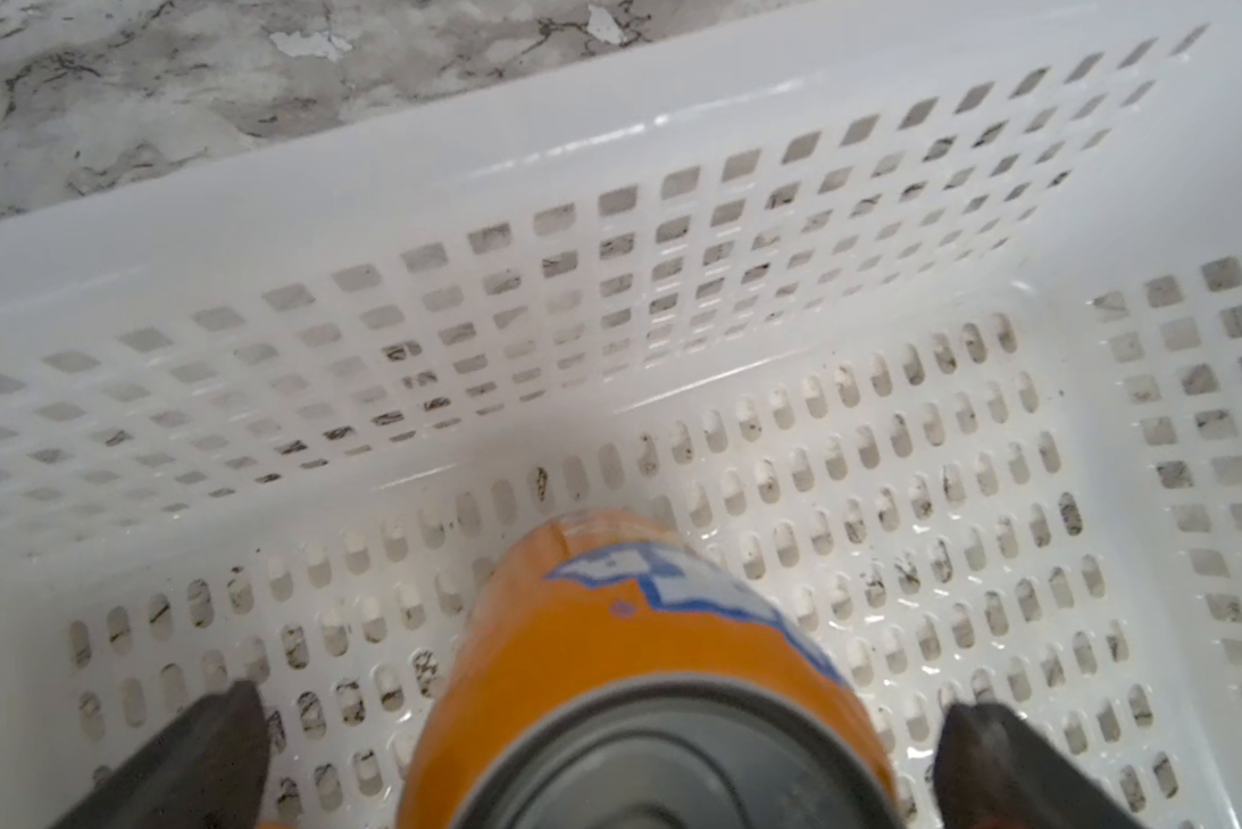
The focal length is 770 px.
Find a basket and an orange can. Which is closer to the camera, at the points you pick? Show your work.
Basket: at (1099, 291), depth ~ 19.5 cm
Orange can: at (651, 784), depth ~ 7.8 cm
Compare the depths: 7.8 < 19.5
Answer: orange can
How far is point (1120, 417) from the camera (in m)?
0.198
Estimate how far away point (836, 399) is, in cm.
20.6
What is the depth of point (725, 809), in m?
0.079
